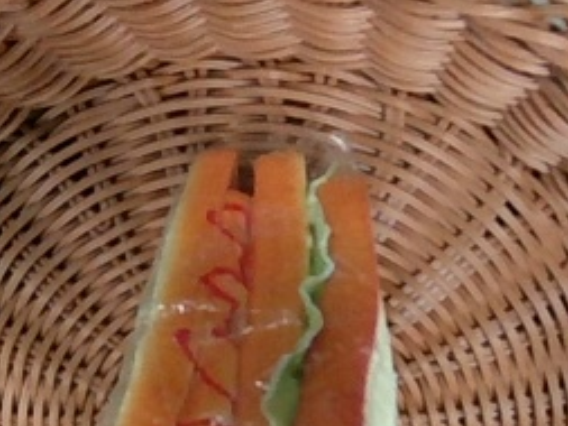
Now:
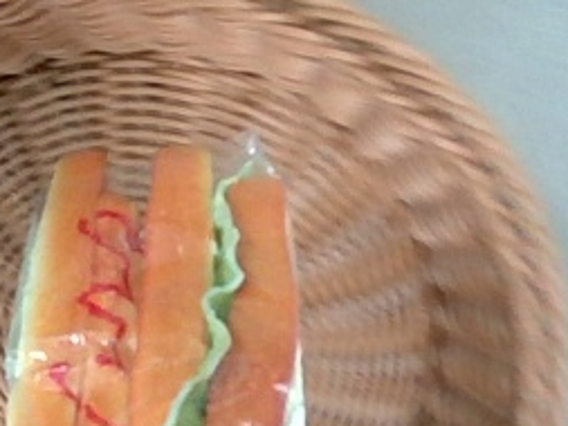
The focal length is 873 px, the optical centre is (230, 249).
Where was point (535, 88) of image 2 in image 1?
out of view
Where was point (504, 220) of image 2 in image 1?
out of view
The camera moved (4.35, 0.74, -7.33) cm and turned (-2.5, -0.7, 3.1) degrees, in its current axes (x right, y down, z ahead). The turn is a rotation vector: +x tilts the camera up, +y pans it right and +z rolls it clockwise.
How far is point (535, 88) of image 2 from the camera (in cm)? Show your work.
Match in image 1: out of view, so can't triangulate
Estimated depth: about 30.4 cm
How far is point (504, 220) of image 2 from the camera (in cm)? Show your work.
Match in image 1: out of view, so can't triangulate
Estimated depth: about 26.1 cm
